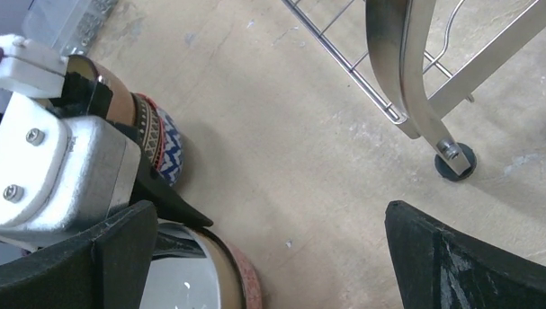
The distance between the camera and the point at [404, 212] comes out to 13 cm.
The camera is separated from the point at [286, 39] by 35 cm.
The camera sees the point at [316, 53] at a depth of 33 cm.
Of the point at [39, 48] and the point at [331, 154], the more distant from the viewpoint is the point at [331, 154].
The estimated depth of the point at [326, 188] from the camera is 29 cm.
